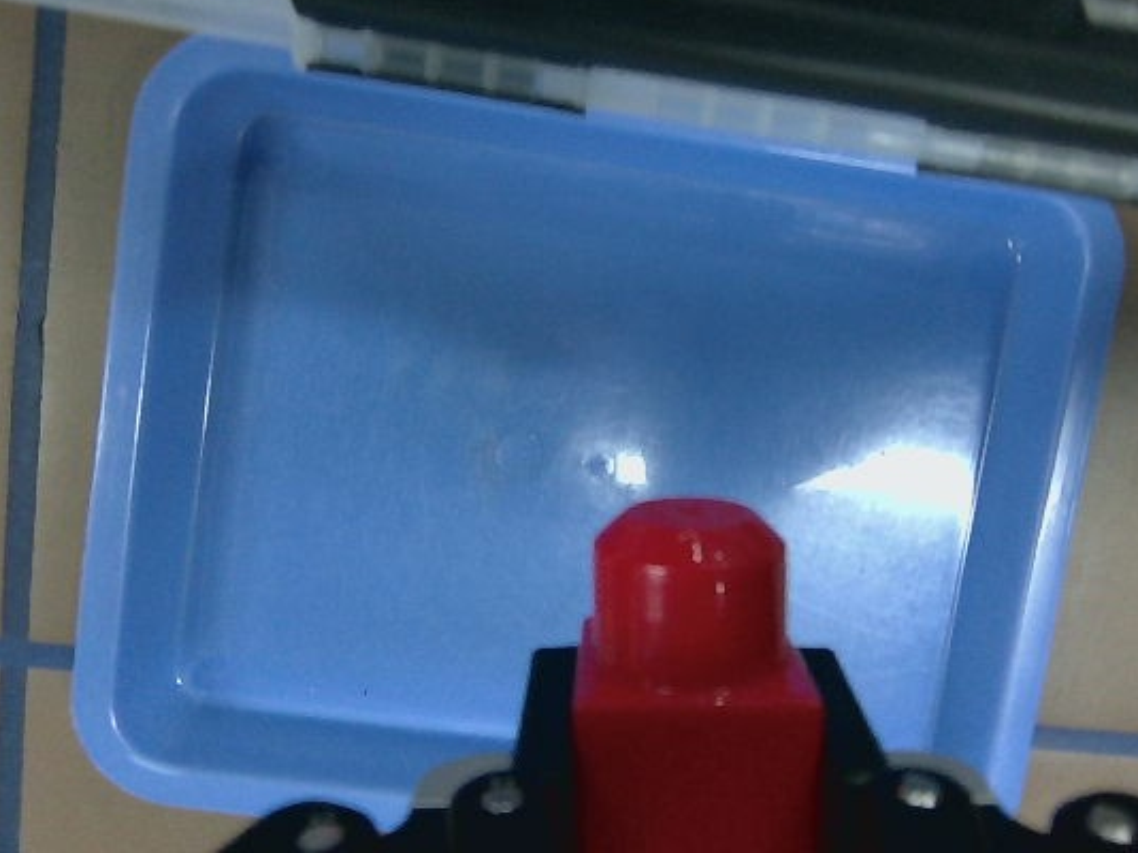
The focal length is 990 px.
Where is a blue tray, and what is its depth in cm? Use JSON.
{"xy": [429, 329], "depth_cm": 35.4}
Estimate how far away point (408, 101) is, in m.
0.343
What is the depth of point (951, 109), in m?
0.184
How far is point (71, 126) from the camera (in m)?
0.341
